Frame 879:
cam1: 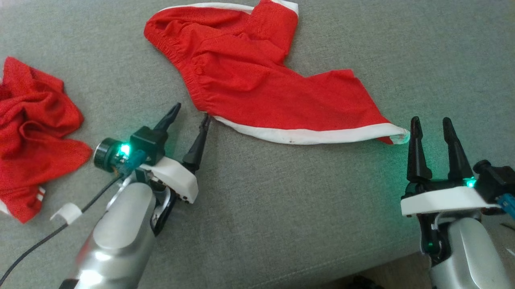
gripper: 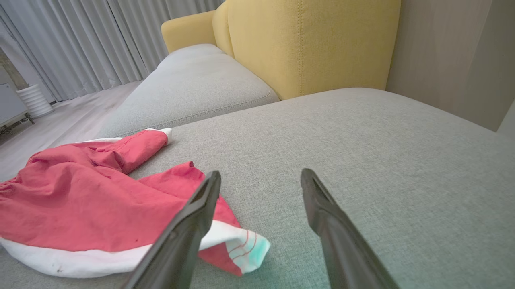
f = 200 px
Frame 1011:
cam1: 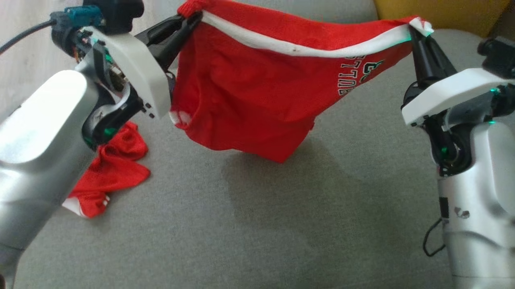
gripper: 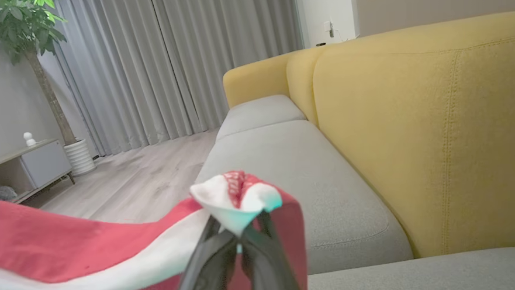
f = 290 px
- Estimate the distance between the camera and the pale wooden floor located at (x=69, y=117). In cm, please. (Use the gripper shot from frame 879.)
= 213
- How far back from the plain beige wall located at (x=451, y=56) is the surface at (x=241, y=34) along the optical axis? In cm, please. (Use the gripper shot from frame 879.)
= 58
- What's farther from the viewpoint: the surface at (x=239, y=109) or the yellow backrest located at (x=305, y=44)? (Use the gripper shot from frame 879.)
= surface at (x=239, y=109)
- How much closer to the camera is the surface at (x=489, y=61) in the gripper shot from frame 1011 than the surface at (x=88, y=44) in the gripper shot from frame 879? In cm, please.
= 231
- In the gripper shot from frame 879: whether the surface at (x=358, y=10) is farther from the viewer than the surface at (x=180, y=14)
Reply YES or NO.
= NO
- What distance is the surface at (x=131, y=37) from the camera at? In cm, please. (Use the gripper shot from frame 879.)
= 286
